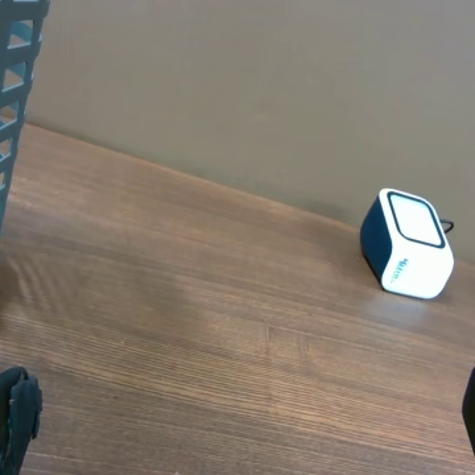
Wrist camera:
Operator: Planning a pinch grasp on the rounded white scanner located at <407, 252>: how wide is it? Reply in plain English.
Robot: About 12.3 centimetres across.
Operator: Need depth of the rounded white scanner located at <407, 252> from the camera. Reply in plain English.
Robot: About 49.8 centimetres from the camera.
